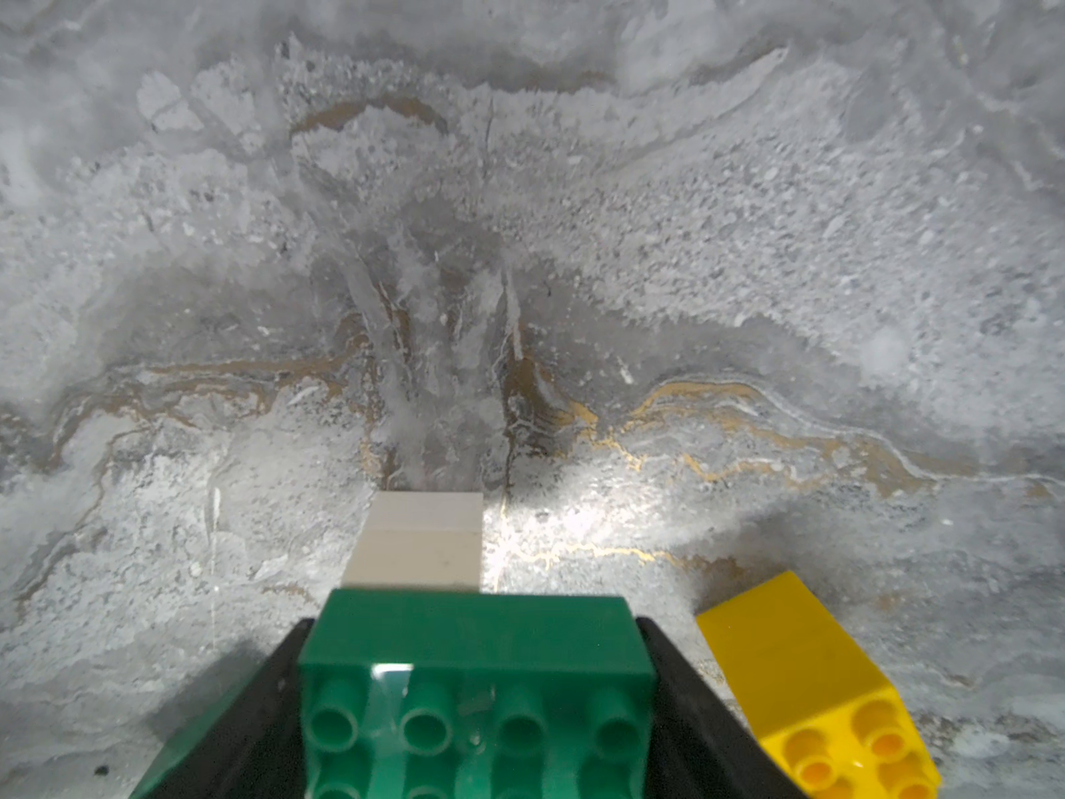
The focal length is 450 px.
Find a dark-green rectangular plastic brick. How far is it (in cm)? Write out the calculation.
Pixel: (468, 694)
Edge pixels: (303, 694), (652, 694)
Apparent size = 652 - 303 = 349 px
True size ≈ 5.5 cm
Depth = focal length * true size / apparent size = 450 * 5.5 / 349 = 7.1 cm
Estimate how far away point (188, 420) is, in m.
0.133
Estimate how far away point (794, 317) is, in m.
0.115
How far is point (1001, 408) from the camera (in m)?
0.118
